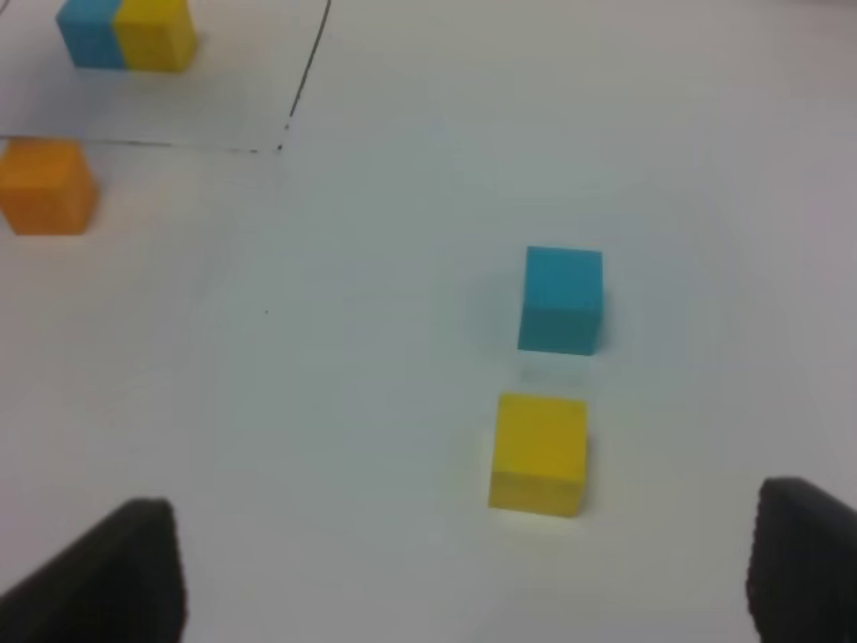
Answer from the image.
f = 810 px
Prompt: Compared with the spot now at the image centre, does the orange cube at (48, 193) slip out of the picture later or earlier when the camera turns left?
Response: later

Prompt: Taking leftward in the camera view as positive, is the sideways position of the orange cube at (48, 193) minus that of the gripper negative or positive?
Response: positive

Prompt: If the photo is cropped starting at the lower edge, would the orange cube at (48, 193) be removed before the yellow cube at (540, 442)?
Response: no

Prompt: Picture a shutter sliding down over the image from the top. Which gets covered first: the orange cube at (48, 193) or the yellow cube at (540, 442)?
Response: the orange cube

